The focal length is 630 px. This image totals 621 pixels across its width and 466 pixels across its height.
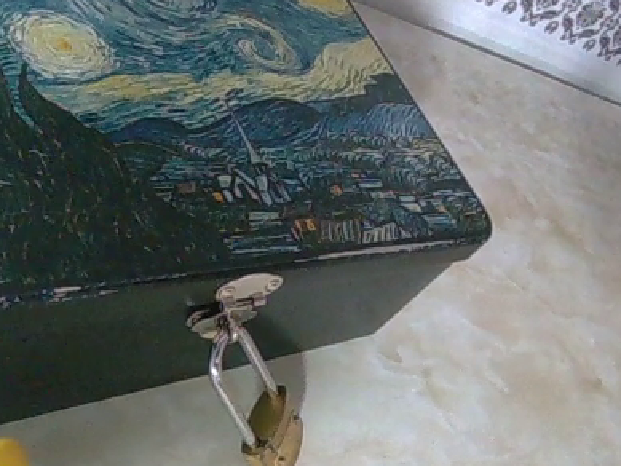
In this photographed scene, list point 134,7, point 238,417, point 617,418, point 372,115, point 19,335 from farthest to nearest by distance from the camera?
point 617,418 → point 372,115 → point 134,7 → point 238,417 → point 19,335

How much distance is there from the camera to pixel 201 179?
0.197m

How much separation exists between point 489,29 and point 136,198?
1.672ft

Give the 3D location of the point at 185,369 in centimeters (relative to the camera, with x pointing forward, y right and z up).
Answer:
(23.7, -4.7, -5.1)

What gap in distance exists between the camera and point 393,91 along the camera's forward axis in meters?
0.286

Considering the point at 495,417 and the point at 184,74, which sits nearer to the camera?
the point at 184,74

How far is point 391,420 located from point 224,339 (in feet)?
0.389

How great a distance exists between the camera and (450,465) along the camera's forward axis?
0.937 feet

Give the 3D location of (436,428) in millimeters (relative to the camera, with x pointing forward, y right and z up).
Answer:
(295, 60, -93)

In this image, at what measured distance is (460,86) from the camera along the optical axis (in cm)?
52.6

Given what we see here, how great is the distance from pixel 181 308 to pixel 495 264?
0.865ft

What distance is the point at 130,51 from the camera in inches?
8.49

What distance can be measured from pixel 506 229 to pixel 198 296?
0.983ft

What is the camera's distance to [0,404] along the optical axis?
192 mm

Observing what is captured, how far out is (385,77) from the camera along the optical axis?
290mm

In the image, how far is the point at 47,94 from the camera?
0.613ft

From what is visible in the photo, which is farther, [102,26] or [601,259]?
[601,259]

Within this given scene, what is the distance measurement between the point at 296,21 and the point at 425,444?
200 millimetres

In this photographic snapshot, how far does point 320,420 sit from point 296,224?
0.341 feet

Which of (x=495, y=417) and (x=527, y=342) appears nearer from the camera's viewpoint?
(x=495, y=417)

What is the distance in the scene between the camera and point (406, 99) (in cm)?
28.7

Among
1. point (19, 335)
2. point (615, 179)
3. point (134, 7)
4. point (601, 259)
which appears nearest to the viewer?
point (19, 335)

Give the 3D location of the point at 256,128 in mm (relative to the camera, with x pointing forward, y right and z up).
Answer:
(223, -19, 37)
